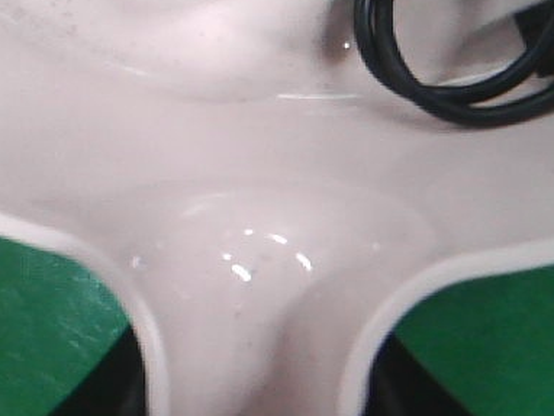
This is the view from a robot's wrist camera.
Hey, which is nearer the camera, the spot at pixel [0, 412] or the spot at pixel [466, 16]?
The nearer one is the spot at pixel [466, 16].

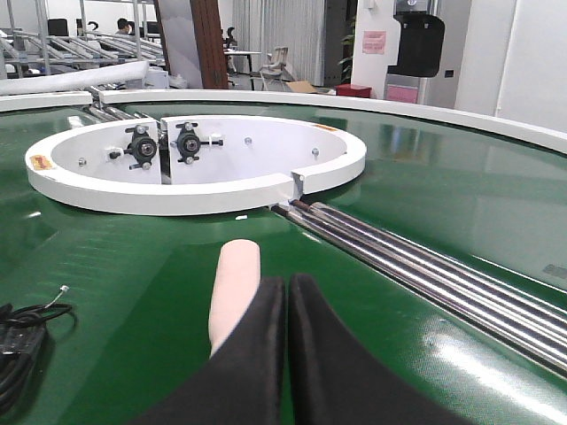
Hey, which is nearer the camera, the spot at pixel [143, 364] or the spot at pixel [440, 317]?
The nearer one is the spot at pixel [143, 364].

